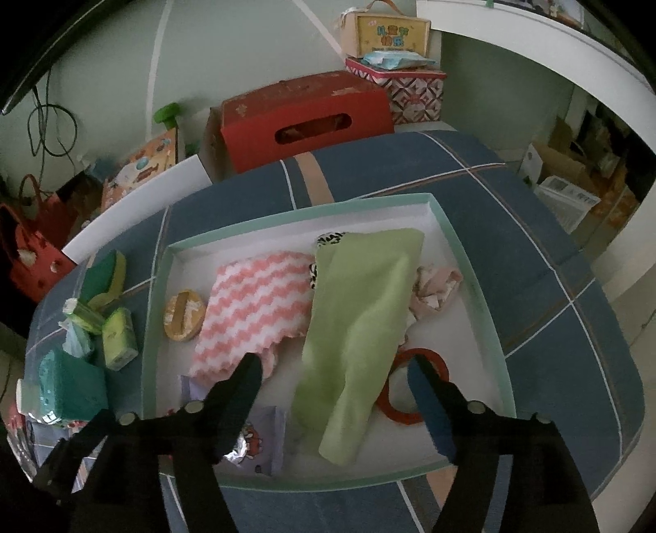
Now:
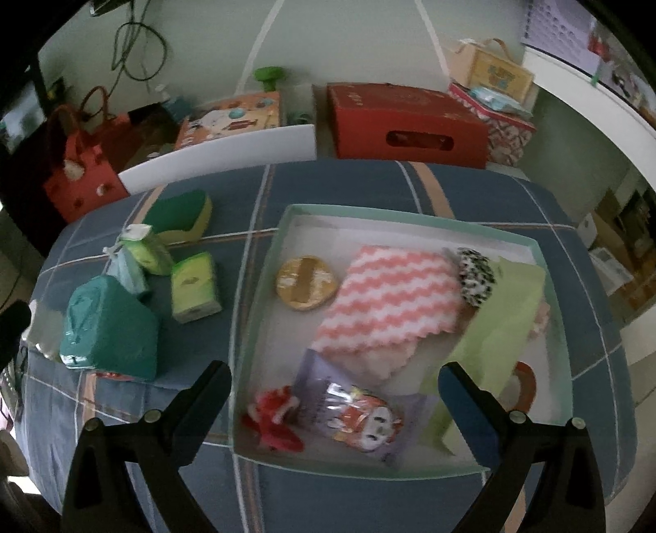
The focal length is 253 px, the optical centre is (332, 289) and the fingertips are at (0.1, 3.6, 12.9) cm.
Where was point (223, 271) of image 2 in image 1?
[137, 318]
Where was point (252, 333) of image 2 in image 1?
[148, 370]
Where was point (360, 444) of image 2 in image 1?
[228, 457]
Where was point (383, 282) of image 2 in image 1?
[233, 299]
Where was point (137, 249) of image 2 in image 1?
[76, 319]
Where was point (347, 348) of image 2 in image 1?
[214, 369]
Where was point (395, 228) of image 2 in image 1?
[265, 235]
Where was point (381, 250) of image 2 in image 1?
[230, 267]
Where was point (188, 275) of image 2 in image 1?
[110, 331]
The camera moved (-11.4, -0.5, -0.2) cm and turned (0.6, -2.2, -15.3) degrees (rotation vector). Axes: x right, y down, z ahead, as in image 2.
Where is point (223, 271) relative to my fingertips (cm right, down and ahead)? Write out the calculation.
Match in image 1: (137, 318)
Lens distortion: too large to triangulate
Estimated depth ≈ 24.8 cm
Right of the camera ≈ -11.4 cm
Down from the camera ≈ -1.9 cm
Offset = (right, down, depth) - fingertips = (-11.4, -1.9, 24.8) - (0.1, 3.6, 12.9) = (-11.5, -5.5, 11.9) cm
Between the fingers? no
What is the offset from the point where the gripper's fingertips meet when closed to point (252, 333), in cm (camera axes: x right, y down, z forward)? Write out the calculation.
Match in image 1: (148, 370)
Lens distortion: too large to triangulate
Estimated depth ≈ 18.9 cm
Right of the camera ≈ -6.2 cm
Down from the camera ≈ 3.5 cm
Offset = (right, down, depth) - fingertips = (-6.2, 3.5, 18.9) - (0.1, 3.6, 12.9) = (-6.3, -0.1, 6.0) cm
Between the fingers? no
